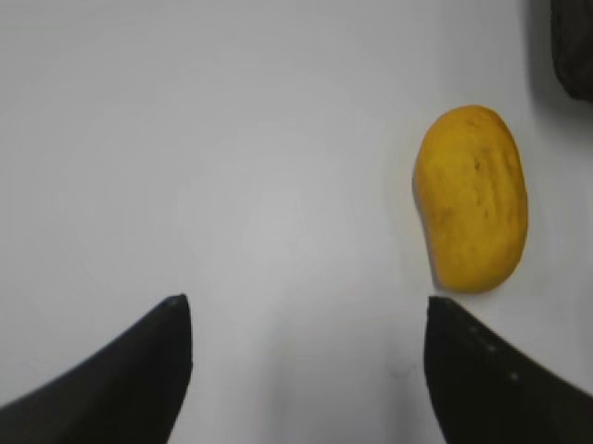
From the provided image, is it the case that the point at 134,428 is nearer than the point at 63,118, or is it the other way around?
the point at 134,428

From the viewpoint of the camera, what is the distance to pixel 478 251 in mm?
261

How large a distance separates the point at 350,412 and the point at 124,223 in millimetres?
196

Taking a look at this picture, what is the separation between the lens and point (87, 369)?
0.083m

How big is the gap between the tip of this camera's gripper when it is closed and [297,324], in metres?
0.183

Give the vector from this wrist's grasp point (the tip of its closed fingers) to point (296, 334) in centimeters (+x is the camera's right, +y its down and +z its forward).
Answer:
(-0.4, 4.9, 17.6)

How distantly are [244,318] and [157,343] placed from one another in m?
0.209

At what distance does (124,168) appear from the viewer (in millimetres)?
330

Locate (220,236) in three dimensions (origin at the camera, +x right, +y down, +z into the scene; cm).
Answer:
(-5.5, 1.9, 31.4)

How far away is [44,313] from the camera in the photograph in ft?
1.006

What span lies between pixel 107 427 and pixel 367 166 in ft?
0.884

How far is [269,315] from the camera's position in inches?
11.79

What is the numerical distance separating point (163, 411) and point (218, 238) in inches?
8.53

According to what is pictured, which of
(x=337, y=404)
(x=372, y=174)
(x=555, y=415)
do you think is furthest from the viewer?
(x=372, y=174)

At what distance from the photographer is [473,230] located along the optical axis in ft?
0.860

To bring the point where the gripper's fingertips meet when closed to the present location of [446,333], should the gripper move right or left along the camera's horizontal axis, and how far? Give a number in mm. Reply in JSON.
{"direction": "right", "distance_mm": 31}

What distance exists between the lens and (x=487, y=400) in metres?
0.084

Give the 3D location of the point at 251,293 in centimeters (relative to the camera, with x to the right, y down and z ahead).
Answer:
(-3.2, 5.6, 30.4)

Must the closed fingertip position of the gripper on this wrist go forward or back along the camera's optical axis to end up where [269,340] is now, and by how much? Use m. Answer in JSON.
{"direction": "forward", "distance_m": 0.175}

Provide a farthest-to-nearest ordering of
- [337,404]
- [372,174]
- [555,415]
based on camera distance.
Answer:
[372,174] → [337,404] → [555,415]

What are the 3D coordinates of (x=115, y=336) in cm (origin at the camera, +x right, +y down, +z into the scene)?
(-12.1, 8.4, 30.1)

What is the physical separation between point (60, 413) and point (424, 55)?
13.31 inches

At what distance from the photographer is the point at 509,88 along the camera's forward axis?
0.333 metres

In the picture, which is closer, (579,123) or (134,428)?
(134,428)

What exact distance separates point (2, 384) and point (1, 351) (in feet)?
0.067

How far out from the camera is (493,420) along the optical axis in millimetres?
82

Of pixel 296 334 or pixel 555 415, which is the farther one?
pixel 296 334
